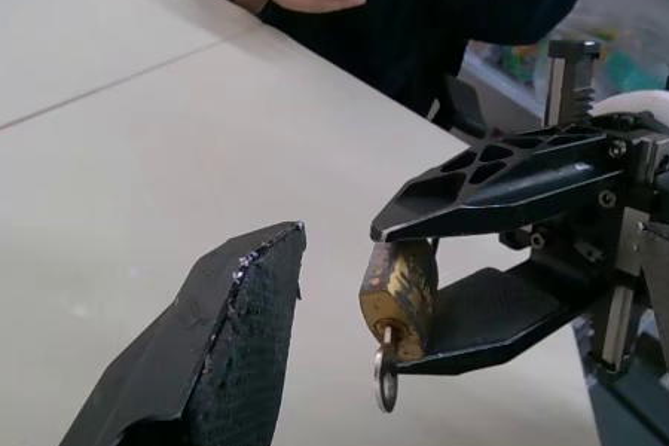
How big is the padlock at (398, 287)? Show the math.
Physical size ≈ 2.5 cm
Edges: (398, 243), (398, 360)
Apparent size = 360 - 243 = 117 px
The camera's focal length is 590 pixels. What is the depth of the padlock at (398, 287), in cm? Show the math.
Depth = focal length * physical size / apparent size = 590 * 2.5 / 117 = 12.6 cm
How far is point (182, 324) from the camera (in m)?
0.068
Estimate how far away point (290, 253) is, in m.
0.102
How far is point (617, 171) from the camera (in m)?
0.148
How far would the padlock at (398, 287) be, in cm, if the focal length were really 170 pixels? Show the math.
Depth = focal length * physical size / apparent size = 170 * 2.5 / 117 = 3.6 cm
